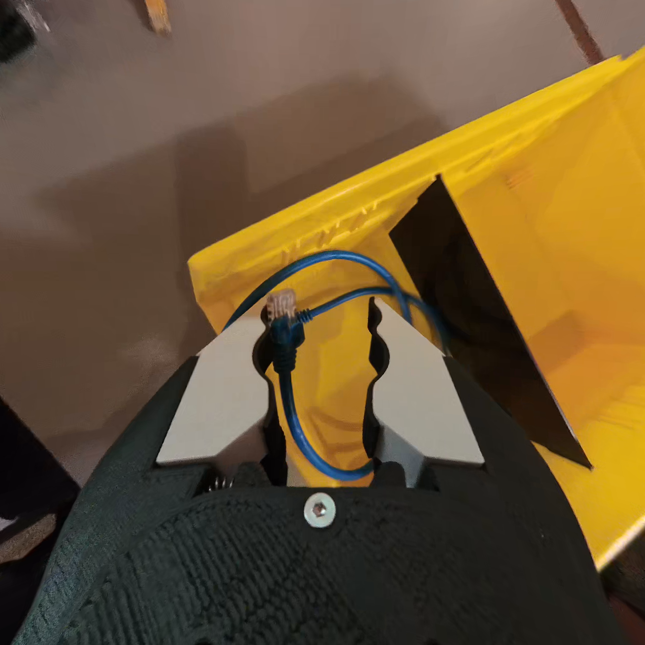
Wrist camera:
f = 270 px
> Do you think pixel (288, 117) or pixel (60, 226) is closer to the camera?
That's pixel (60, 226).
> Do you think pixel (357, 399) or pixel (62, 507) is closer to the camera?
That's pixel (357, 399).
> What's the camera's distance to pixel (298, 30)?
I'd say 8.6 inches.
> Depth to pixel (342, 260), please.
About 8.5 inches from the camera.
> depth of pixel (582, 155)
It's about 7.7 inches away.
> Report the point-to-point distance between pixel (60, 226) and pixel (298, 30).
Roughly 9.3 inches in a straight line.
